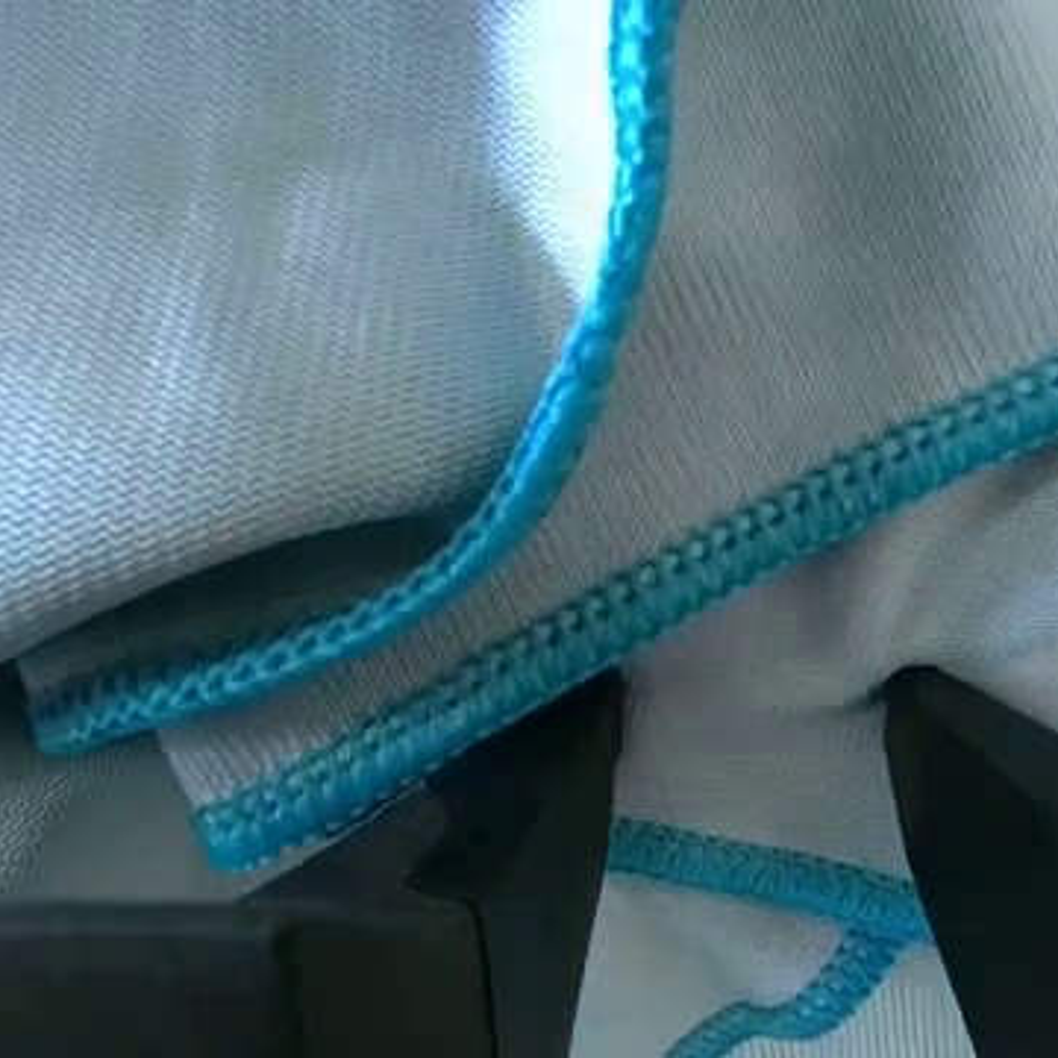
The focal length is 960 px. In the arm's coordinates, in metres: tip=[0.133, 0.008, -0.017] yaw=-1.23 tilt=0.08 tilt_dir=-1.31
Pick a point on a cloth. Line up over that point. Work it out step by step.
Cloth: at (750, 706)
Going straight down, the gripper lands at: (751, 704)
Offset right in the image ≈ -0.002 m
Offset up in the image ≈ 0.006 m
Image right, in the arm's axes = (cos(yaw), sin(yaw)) = (cos(-1.23), sin(-1.23)) = (0.334, -0.942)
Image up, in the arm's axes = (-sin(yaw), cos(yaw)) = (0.942, 0.334)
Move = offset right × image right + offset up × image up = -0.002 × (0.334, -0.942) + 0.006 × (0.942, 0.334) = (0.005, 0.004) m
Target = tip + move = (0.133, 0.008) + (0.005, 0.004) = (0.138, 0.012) m
Length of the move = √(0.005² + 0.004²) = 0.006 m
Lined up before moving (within 0.02 m)? 0.006 < 0.02, so yes
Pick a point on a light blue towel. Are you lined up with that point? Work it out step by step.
Light blue towel: at (742, 636)
Going straight down, the gripper lands at: (751, 704)
Offset right in the image ≈ -0.004 m
Offset up in the image ≈ 0.016 m
Image right, in the arm's axes = (cos(yaw), sin(yaw)) = (cos(-1.23), sin(-1.23)) = (0.334, -0.942)
Image up, in the arm's axes = (-sin(yaw), cos(yaw)) = (0.942, 0.334)
Move = offset right × image right + offset up × image up = -0.004 × (0.334, -0.942) + 0.016 × (0.942, 0.334) = (0.014, 0.009) m
Target = tip + move = (0.133, 0.008) + (0.014, 0.009) = (0.147, 0.017) m
Length of the move = √(0.014² + 0.009²) = 0.017 m
Lined up (within 0.02 m)? 0.017 < 0.02, so yes
